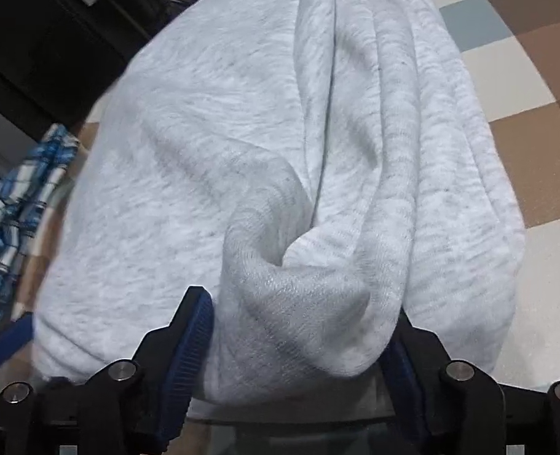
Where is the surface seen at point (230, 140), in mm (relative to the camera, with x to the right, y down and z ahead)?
(-20, -35, 151)

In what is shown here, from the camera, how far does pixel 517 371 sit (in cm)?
10.7

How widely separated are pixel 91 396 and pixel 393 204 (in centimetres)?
9.9

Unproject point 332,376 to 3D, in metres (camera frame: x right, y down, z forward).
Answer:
(0.013, 0.039, 0.092)

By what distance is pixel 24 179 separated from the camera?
41.5cm

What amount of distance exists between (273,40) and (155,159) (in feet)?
0.298

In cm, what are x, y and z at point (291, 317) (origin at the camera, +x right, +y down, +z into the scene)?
(0.3, 2.2, 8.9)

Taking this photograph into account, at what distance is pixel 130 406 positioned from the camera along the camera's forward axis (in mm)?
72

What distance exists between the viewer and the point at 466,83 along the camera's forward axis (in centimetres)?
15.1

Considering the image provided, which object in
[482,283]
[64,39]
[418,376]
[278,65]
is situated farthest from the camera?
[64,39]

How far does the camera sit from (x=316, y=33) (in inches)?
6.83

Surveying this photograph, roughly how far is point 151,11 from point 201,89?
79.05 inches

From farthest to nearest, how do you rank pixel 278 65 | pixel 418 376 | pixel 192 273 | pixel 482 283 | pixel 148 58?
pixel 148 58 → pixel 278 65 → pixel 192 273 → pixel 482 283 → pixel 418 376

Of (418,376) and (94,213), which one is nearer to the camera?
(418,376)

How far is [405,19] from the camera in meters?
0.174

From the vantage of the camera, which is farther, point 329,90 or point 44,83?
point 44,83

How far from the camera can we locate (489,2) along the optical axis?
0.632 ft

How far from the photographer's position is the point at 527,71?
157 mm

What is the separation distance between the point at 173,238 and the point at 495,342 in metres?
0.126

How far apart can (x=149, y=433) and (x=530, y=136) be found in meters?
0.181

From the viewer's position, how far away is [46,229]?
1.307ft

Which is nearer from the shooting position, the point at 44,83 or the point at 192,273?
the point at 192,273

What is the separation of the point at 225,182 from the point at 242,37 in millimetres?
115
